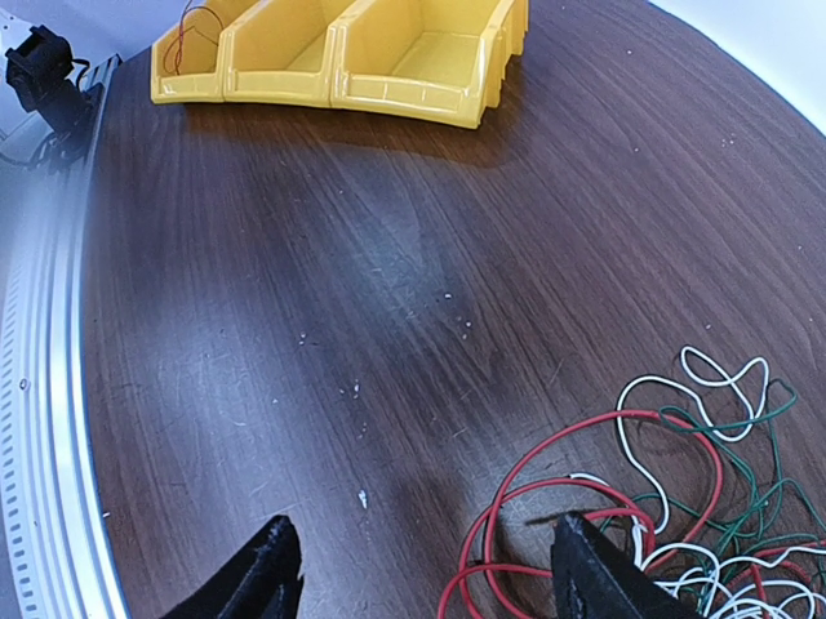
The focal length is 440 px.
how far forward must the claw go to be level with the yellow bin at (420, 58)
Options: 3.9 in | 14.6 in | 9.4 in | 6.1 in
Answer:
14.6 in
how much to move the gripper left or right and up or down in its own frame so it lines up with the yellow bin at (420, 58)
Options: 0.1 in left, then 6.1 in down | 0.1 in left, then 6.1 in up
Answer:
0.1 in left, then 6.1 in up
